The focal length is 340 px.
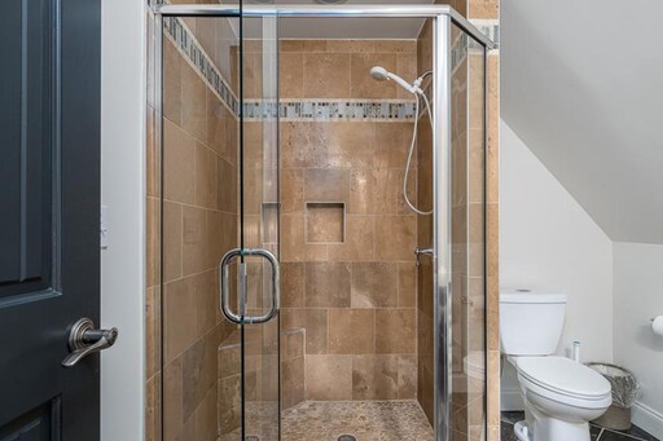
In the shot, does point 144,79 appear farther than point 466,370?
No

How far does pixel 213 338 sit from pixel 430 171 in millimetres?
1290

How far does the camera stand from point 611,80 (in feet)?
4.88

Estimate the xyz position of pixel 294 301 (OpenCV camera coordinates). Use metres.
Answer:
(-0.24, 0.54, 2.24)

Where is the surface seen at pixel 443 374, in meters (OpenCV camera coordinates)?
(0.43, 0.60, 1.27)

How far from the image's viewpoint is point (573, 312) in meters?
2.18

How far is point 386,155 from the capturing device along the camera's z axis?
7.48ft

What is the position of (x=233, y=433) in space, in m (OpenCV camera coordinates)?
(-0.31, 0.68, 1.05)

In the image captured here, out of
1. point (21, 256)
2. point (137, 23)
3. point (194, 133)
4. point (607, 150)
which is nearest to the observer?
point (21, 256)

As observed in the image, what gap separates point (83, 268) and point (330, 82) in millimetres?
1933

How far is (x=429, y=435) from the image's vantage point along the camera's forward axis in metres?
1.74

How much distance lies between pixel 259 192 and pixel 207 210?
33cm

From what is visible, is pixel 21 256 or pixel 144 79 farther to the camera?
pixel 144 79

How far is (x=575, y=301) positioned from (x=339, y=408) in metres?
1.69

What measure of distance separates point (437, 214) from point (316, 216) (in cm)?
110

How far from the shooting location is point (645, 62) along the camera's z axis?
1.34 metres

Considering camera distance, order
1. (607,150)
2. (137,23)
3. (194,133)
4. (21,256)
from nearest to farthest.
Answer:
(21,256) → (137,23) → (194,133) → (607,150)

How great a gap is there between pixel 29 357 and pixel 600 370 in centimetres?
272

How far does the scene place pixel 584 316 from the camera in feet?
7.12

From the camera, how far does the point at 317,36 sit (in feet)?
7.47

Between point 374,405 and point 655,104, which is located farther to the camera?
point 374,405

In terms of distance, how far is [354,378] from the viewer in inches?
86.6

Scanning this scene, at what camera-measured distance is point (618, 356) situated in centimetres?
209
